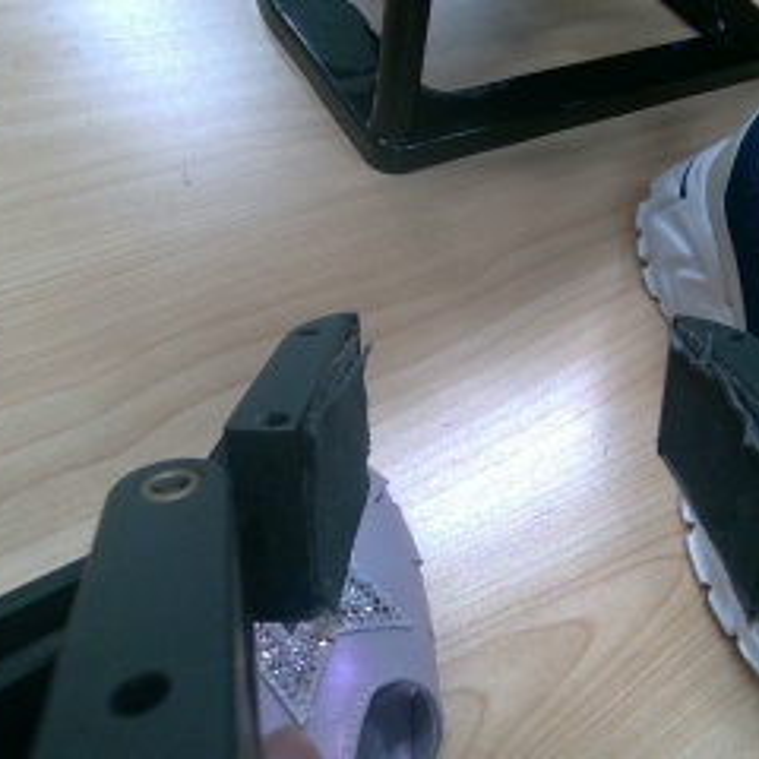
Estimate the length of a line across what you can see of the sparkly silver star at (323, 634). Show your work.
True span ≈ 2.9 cm
Endpoints: (270, 683), (378, 585)
Apparent span = √((378 - 270)² + (683 - 585)²) = 146 px
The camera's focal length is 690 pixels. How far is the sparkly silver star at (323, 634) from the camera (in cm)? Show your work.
Distance from the camera = focal length · true span / apparent span = 690 · 2.9 / 146 = 13.7 cm
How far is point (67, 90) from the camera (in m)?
0.27
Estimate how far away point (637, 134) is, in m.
0.33
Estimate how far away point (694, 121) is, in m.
0.34
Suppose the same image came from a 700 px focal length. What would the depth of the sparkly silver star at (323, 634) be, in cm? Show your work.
Distance from the camera = focal length · true span / apparent span = 700 · 2.9 / 146 = 13.9 cm
